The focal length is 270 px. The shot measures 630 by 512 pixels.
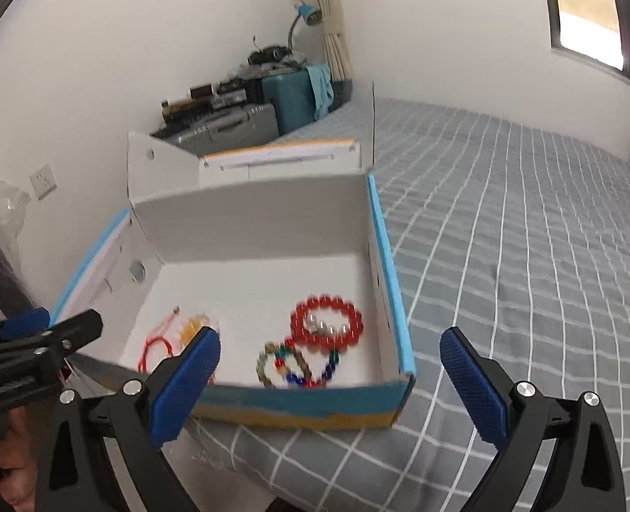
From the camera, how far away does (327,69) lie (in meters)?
1.049

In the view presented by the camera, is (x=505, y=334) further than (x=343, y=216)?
No

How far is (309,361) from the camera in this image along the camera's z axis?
0.833 feet

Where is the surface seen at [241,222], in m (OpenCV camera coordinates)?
(-0.095, -0.043, 0.340)

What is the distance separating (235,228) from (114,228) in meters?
0.172

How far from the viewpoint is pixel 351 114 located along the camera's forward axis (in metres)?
1.060

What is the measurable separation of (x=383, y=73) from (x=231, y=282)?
48.85 inches

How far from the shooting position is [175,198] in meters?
0.319

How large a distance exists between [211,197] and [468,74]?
117.9cm

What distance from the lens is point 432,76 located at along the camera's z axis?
0.947m

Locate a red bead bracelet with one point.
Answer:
[328,323]

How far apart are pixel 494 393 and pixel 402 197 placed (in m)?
0.481

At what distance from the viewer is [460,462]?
0.492ft

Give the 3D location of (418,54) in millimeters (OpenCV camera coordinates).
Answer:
(446, -910, 918)

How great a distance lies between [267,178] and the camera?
0.299 m

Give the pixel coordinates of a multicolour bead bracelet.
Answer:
(299,365)

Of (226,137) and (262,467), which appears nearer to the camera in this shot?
(262,467)

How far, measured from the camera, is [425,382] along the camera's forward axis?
21.5 centimetres

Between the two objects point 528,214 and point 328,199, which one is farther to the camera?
point 528,214

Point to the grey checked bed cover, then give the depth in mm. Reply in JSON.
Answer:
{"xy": [524, 255], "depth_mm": 326}
